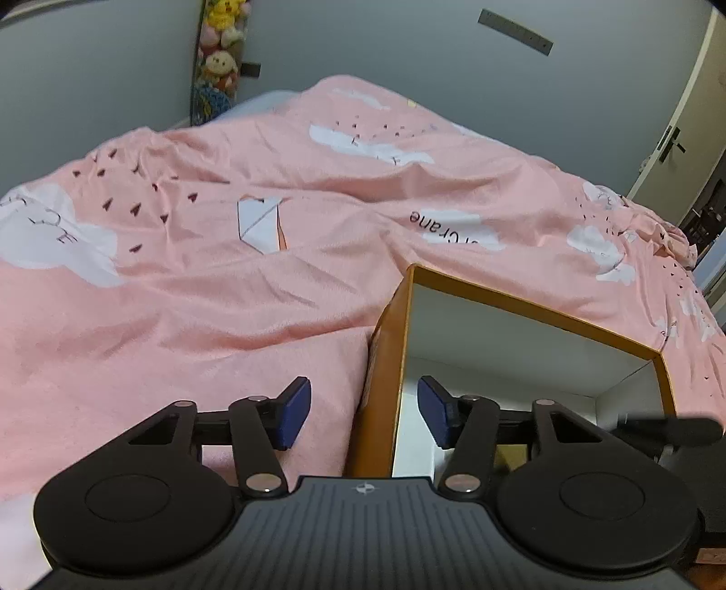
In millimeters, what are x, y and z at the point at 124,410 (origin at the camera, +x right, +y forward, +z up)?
(-129, 141, -58)

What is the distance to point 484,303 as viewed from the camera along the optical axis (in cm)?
24.4

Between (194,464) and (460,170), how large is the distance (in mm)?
546

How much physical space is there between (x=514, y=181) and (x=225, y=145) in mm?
465

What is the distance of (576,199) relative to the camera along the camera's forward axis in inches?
24.95

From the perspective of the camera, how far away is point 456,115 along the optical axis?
1592 mm

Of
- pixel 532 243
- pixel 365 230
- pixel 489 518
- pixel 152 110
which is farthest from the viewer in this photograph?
pixel 152 110

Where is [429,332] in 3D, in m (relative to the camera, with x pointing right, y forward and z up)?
(0.055, 0.278, -0.025)

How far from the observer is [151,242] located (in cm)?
27.4

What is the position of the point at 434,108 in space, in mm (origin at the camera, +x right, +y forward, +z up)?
(382, 1589, 1049)

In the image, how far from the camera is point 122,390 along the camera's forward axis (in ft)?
0.499

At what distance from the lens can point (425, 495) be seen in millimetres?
57

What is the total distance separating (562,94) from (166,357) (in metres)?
2.050

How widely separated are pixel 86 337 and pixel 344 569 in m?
0.204

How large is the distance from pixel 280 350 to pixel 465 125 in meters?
1.823

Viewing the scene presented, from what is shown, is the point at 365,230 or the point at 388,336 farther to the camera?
the point at 365,230

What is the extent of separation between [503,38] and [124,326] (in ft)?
6.397

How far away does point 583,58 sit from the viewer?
1.167 metres

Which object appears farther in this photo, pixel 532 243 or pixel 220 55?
pixel 220 55

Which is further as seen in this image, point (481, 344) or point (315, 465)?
point (481, 344)

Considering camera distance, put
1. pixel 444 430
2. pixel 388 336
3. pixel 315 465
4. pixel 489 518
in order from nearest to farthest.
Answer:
pixel 489 518
pixel 444 430
pixel 315 465
pixel 388 336

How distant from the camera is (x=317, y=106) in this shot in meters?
0.655

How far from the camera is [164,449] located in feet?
0.209
